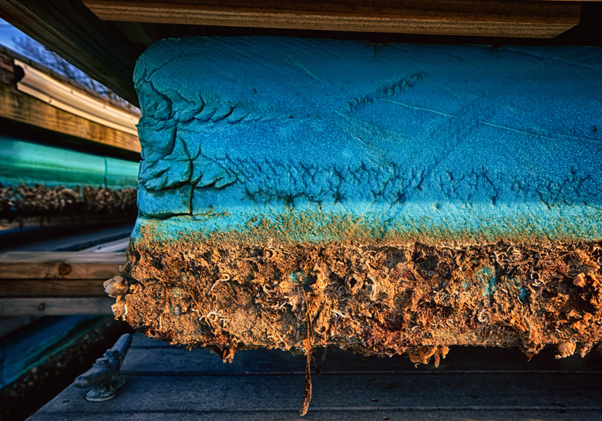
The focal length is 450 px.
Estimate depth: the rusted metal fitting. 1030 mm.
